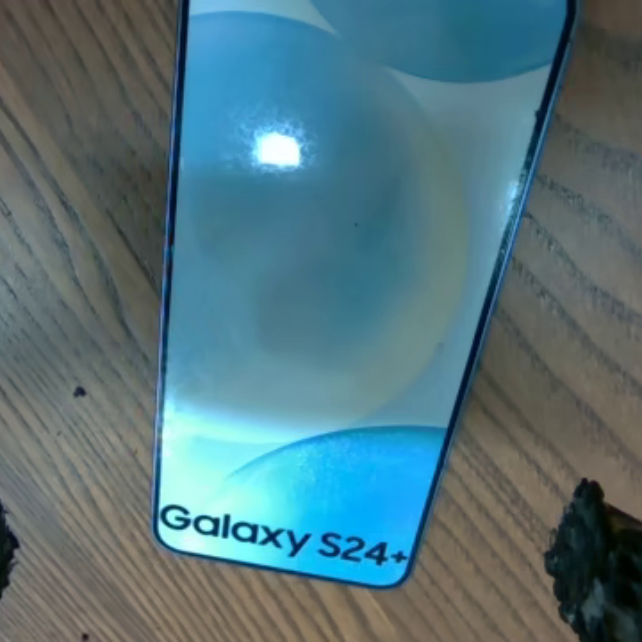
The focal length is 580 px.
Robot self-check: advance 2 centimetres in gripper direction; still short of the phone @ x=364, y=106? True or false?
true

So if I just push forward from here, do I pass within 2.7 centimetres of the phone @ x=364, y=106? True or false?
false

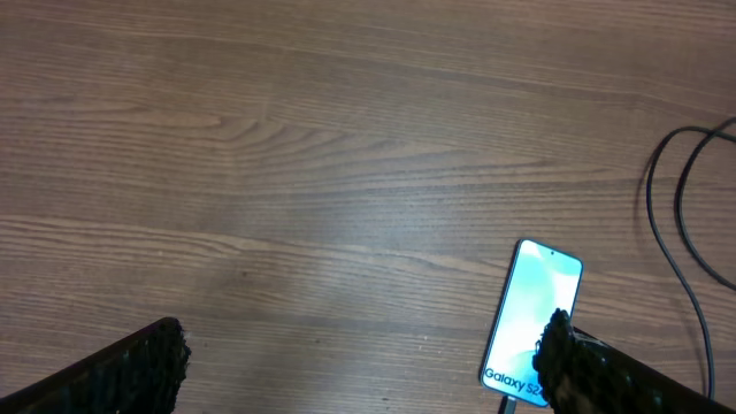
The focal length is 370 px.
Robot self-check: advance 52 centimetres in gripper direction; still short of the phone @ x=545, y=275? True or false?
false

